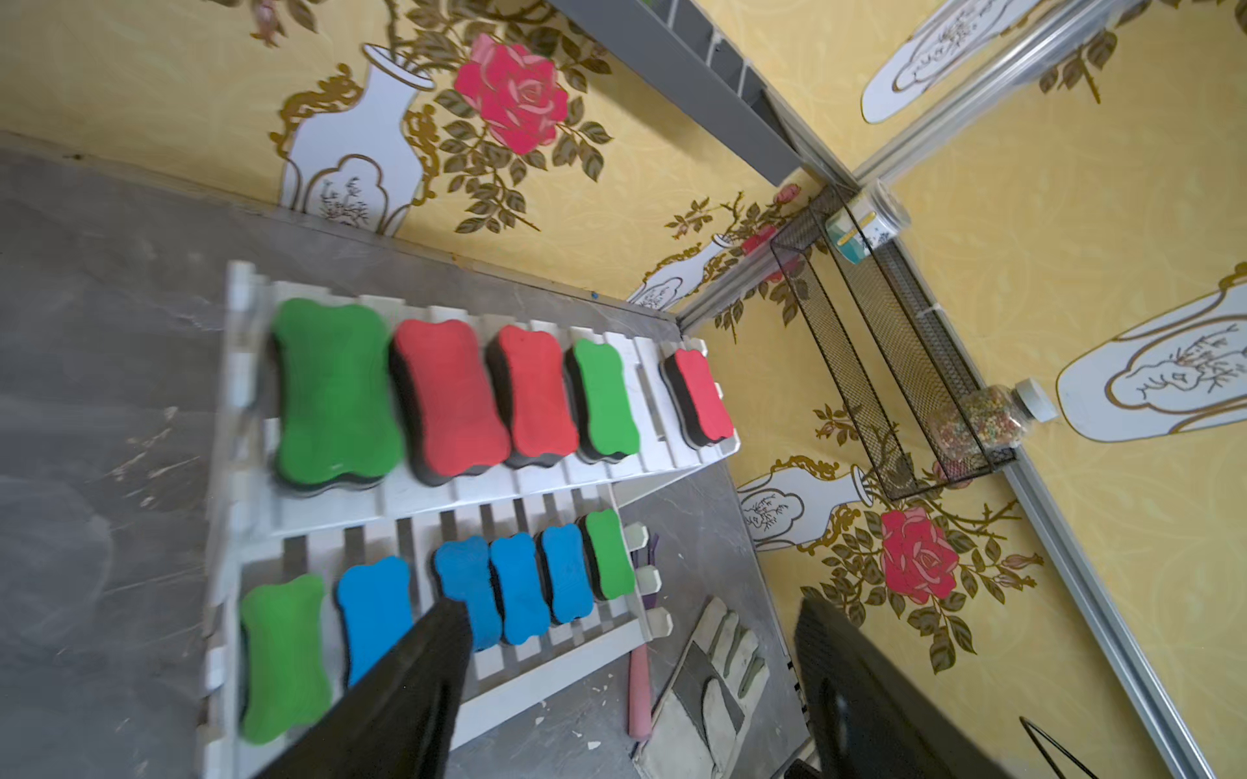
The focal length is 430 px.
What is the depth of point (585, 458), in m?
0.247
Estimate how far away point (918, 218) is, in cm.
69.0
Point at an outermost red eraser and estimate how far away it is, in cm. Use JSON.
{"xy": [461, 442], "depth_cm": 18.7}
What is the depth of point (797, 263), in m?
0.792
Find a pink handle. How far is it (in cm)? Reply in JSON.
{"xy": [638, 680], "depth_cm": 50.5}
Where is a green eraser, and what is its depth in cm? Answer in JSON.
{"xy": [279, 609], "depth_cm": 23.6}
